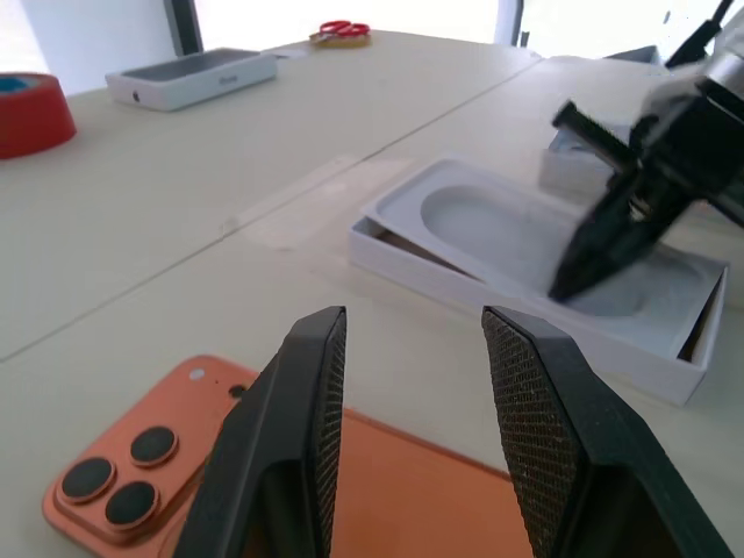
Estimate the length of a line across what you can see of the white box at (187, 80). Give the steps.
Actual size ≈ 20.7 cm
Opposite edges: (115, 98), (275, 59)
Apparent size = √((275 - 115)² + (98 - 59)²) = 165 px
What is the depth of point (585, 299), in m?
0.227
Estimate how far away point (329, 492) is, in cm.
7.0
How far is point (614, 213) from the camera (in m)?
0.215
